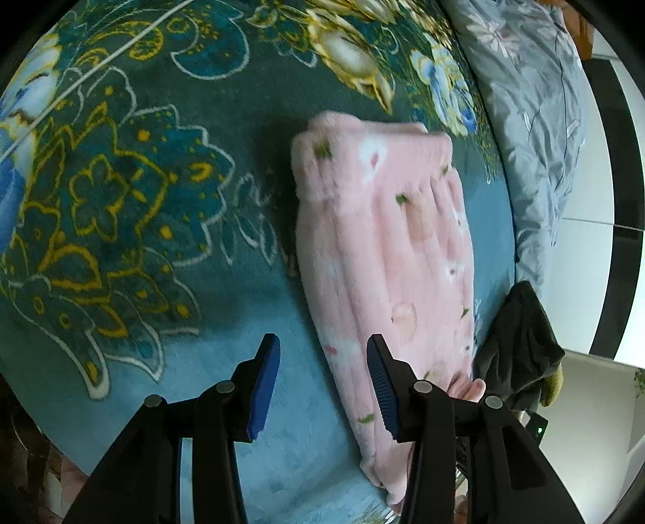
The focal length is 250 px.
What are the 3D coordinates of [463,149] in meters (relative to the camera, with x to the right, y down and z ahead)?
(0.208, -0.183, 0.281)

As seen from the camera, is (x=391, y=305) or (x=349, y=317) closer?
(x=349, y=317)

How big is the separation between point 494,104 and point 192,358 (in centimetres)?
61.6

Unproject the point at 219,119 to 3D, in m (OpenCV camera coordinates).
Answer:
(-0.058, -0.090, 0.113)

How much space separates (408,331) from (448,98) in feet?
1.082

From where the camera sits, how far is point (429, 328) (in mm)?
221

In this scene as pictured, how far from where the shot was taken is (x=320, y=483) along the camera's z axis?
0.649 ft

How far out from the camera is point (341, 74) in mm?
157

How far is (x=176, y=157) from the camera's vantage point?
103 mm

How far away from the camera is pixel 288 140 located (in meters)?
0.140

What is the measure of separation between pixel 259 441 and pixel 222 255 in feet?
0.453

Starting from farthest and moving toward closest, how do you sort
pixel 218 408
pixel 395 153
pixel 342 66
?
pixel 342 66, pixel 395 153, pixel 218 408

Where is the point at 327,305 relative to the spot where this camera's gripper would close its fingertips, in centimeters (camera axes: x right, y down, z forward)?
(0.4, -1.8, 1.0)

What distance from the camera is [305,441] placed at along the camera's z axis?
0.177 m

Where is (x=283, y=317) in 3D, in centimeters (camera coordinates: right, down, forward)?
(-2.3, 2.6, 15.2)

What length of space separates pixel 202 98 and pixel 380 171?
0.373ft

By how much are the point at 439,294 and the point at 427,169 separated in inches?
4.56

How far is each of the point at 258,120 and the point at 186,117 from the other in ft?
0.148

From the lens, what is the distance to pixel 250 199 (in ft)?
0.430

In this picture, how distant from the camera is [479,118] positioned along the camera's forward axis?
1.062ft

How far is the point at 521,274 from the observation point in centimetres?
50.0

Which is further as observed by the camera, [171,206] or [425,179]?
[425,179]

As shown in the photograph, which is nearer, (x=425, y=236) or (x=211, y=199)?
(x=211, y=199)

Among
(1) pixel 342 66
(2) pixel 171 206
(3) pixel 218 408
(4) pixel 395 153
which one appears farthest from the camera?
(1) pixel 342 66

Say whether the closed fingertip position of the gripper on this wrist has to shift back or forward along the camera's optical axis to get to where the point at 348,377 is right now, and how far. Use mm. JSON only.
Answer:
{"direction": "forward", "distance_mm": 32}

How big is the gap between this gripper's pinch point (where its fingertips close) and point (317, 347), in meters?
0.043

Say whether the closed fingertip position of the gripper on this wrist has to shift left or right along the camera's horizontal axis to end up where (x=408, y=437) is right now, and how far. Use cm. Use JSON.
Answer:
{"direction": "right", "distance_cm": 2.9}
